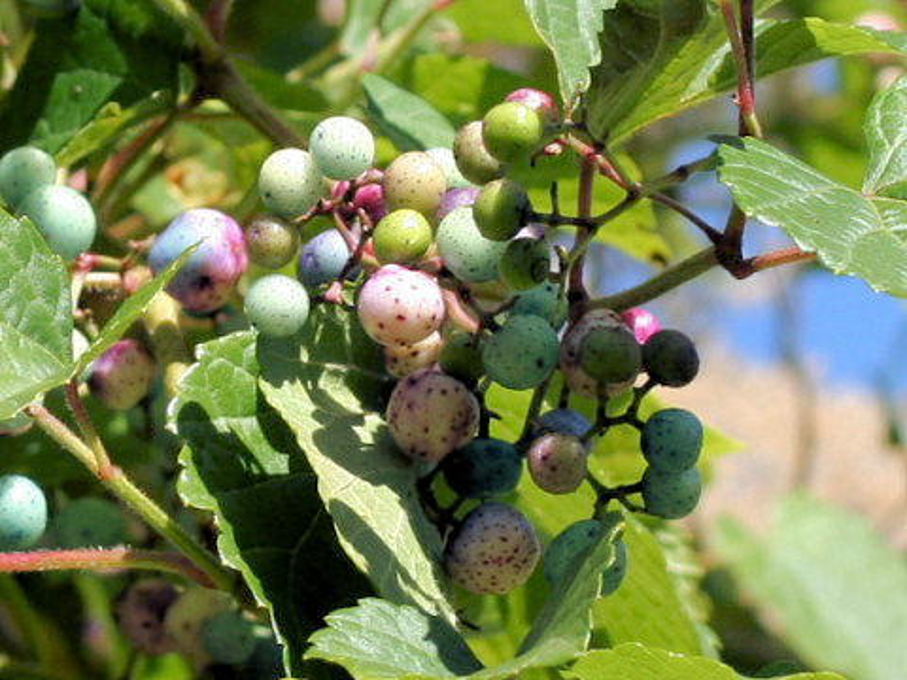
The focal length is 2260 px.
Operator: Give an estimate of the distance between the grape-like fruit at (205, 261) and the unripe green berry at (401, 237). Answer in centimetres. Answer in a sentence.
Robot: The distance is about 2.3 centimetres.
